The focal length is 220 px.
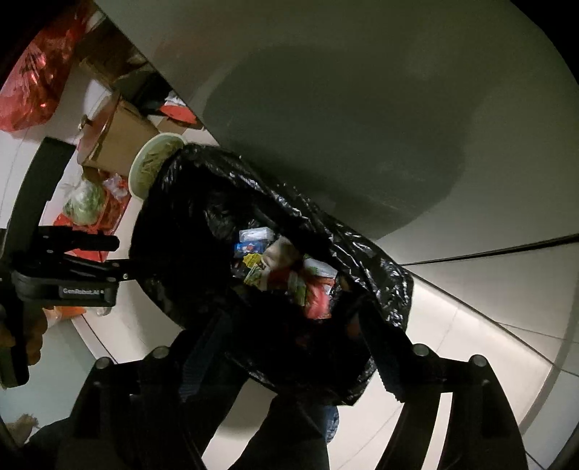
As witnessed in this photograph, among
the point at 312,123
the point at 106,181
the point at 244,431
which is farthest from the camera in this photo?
the point at 106,181

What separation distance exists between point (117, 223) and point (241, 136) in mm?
880

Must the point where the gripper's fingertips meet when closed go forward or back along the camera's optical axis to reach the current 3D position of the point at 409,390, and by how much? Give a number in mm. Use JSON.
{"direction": "back", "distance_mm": 75}

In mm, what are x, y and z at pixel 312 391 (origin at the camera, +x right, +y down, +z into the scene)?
(27, 182, 248)

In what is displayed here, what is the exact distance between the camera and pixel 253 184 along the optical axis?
0.852 ft

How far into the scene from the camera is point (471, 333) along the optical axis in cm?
51.9

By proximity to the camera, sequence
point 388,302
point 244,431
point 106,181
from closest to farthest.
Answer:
point 388,302 → point 244,431 → point 106,181

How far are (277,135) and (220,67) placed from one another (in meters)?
0.093

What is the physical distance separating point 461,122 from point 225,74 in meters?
0.159

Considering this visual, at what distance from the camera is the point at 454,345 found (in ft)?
1.739

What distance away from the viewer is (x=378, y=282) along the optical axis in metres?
0.234

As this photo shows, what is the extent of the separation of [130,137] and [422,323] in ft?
4.037

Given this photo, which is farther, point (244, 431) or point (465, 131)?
point (244, 431)

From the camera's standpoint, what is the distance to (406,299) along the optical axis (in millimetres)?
234

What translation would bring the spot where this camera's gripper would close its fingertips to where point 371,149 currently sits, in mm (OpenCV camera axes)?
(58, -112, 16)

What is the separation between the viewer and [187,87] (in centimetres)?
15.8

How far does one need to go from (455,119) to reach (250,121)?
0.594 ft

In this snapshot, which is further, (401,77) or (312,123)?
(312,123)

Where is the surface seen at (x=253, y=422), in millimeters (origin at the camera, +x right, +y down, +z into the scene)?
(-123, 562, 563)

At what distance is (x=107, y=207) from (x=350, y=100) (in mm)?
997

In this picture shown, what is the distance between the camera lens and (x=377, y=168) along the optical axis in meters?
0.166

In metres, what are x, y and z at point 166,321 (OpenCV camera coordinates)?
(-0.463, 0.261, 0.701)

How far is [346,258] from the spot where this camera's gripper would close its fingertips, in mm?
128

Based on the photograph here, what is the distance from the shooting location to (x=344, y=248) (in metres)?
0.238

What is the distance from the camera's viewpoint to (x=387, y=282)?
0.768ft

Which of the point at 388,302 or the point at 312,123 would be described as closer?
the point at 312,123

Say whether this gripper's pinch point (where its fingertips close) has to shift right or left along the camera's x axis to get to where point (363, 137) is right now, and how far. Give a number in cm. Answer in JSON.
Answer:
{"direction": "right", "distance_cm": 4.9}
